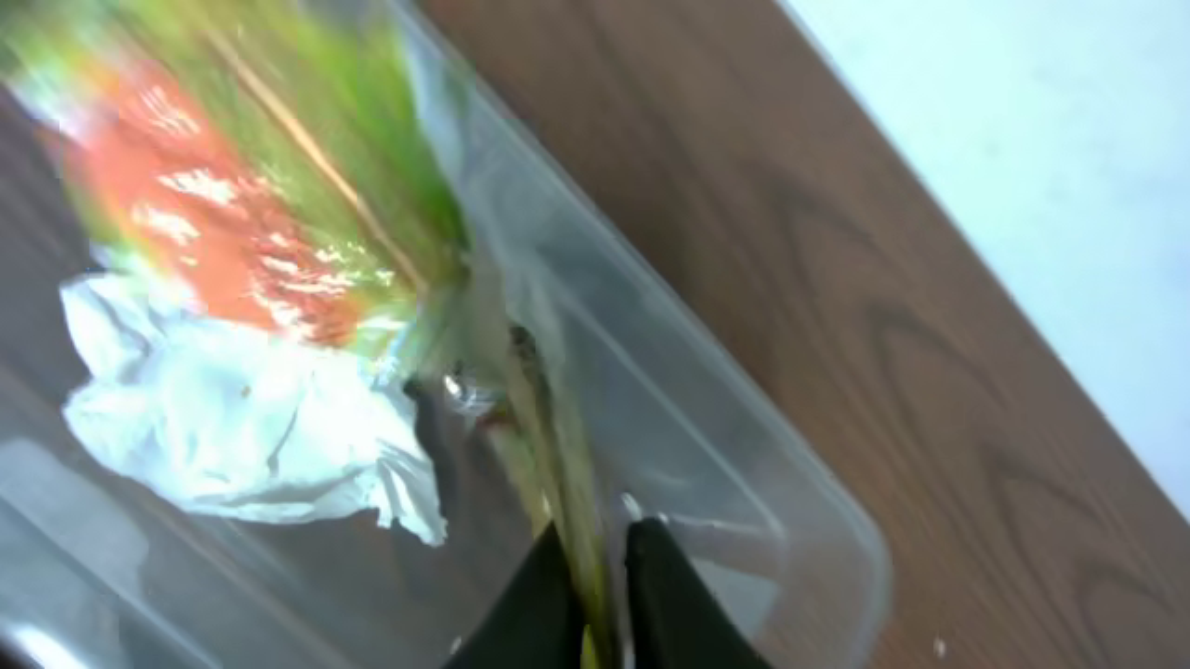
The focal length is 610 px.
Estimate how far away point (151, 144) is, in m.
0.182
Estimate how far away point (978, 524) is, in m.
0.330
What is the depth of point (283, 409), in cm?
18.2
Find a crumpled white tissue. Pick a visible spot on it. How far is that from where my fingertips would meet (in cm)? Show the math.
Where the fingertips would meet: pixel (593, 549), depth ≈ 9.5 cm
Crumpled white tissue: pixel (242, 420), depth ≈ 17.8 cm
Ahead = object depth - fingertip depth = 17.8 - 9.5 = 8.3 cm
Right of the fingertips ≈ -10.5 cm
Down from the fingertips ≈ -0.8 cm
Distance = sqrt(ahead^2 + right^2 + down^2) = sqrt(8.3^2 + (-10.5)^2 + (-0.8)^2) = 13.4 cm
